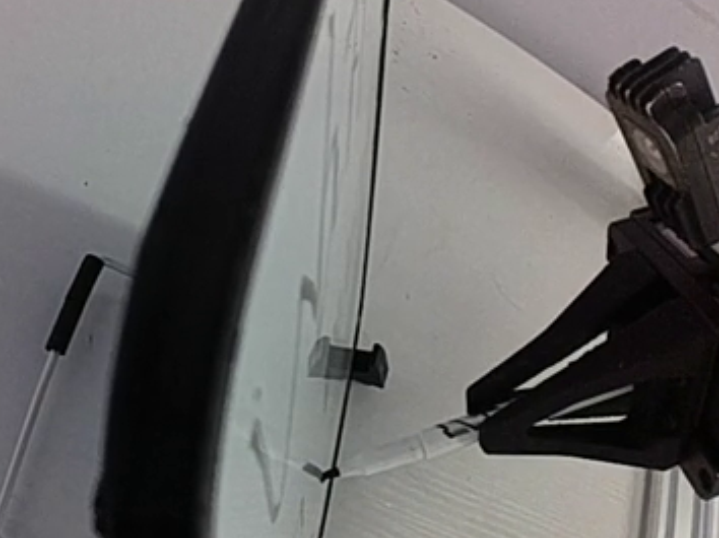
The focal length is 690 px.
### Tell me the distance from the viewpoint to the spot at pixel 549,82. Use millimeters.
~658 mm

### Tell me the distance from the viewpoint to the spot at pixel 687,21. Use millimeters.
~625 mm

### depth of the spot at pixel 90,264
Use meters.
~0.340 m

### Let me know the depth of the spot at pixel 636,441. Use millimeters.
~221 mm

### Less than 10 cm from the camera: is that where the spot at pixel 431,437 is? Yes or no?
no

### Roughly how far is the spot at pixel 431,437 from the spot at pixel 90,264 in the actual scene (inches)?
~8.2 in

